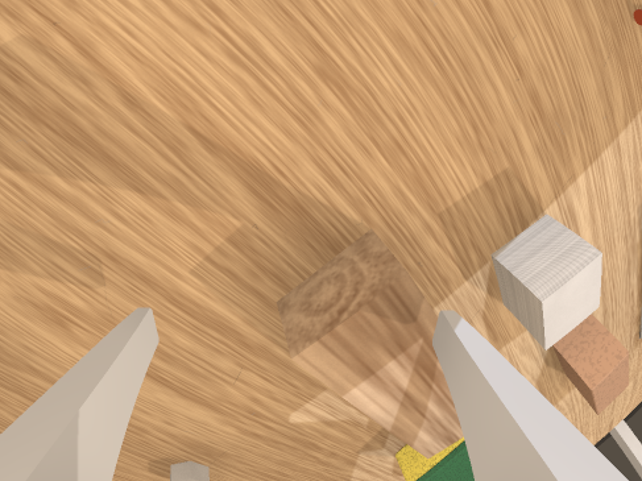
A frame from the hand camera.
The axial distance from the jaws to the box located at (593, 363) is 0.040 meters.
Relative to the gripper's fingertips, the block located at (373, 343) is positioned 0.029 meters to the right, 0.010 meters down and 0.003 meters forward.
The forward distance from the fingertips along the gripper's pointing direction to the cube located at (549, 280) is 0.020 meters.
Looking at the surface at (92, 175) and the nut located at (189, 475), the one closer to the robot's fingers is the surface at (92, 175).
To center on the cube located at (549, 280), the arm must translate right.
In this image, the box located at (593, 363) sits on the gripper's right.
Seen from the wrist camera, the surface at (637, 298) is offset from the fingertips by 0.310 meters to the right.
